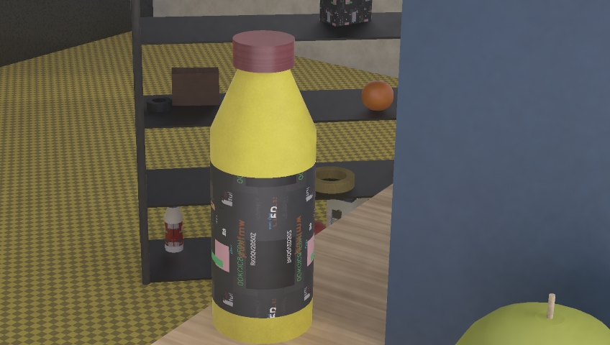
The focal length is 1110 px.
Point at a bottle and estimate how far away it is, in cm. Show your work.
Position in the image: (262, 196)
Edges: (211, 187), (315, 187)
Span in the image = 315 - 211 = 104 px
True span ~ 5.2 cm
Depth = focal length * true span / span in the image = 1110 * 5.2 / 104 = 55.5 cm
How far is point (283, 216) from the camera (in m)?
0.544
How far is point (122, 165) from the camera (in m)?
3.256
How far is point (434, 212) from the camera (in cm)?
52.9
